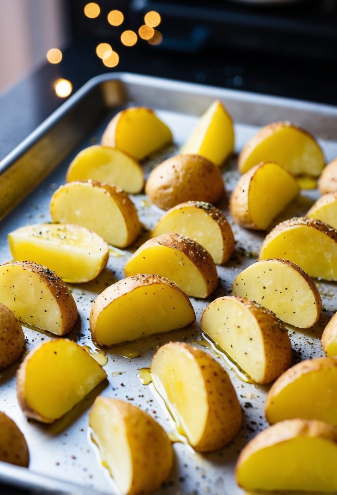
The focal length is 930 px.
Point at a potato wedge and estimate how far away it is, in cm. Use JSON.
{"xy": [197, 395], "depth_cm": 45.0}
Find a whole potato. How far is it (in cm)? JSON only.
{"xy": [185, 181], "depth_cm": 60.3}
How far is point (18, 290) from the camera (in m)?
0.51
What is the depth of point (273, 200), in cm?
61.1
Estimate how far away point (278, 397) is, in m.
0.46
